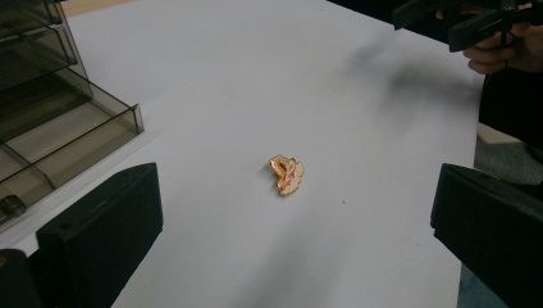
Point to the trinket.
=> column 287, row 175
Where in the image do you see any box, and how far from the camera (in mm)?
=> column 58, row 121, 238 millimeters
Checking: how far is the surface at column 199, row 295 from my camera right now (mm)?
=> roughly 165 millimeters
